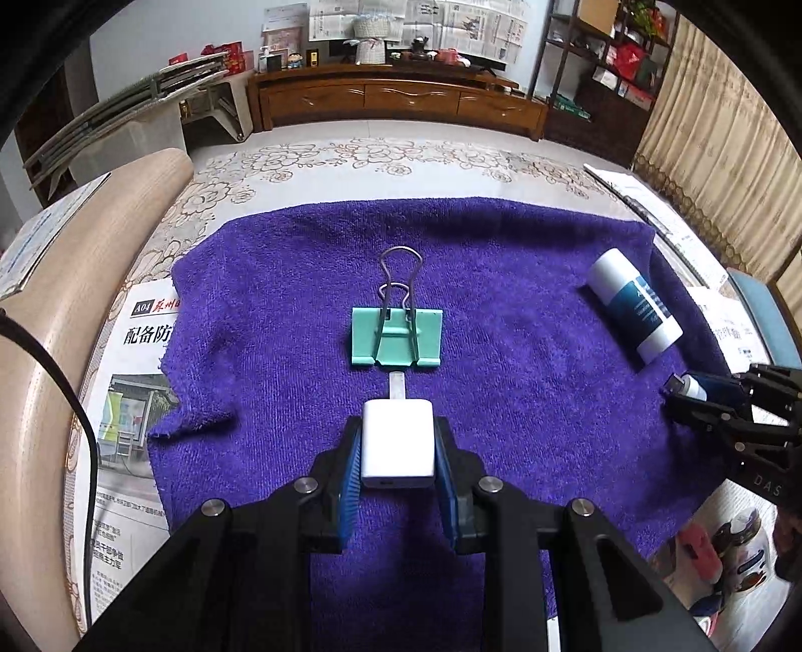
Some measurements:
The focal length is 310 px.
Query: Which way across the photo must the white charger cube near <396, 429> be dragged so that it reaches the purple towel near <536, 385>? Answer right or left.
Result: right
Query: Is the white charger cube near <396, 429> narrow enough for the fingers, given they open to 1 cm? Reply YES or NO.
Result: NO
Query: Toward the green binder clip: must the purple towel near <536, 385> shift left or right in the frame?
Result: left
